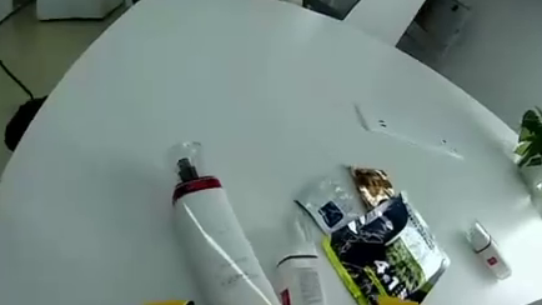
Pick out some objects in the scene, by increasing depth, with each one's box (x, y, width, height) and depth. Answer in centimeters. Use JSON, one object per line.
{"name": "clear plastic packet", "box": [296, 170, 67, 65], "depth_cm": 27.0}
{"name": "small white bottle", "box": [467, 221, 44, 58], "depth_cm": 31.2}

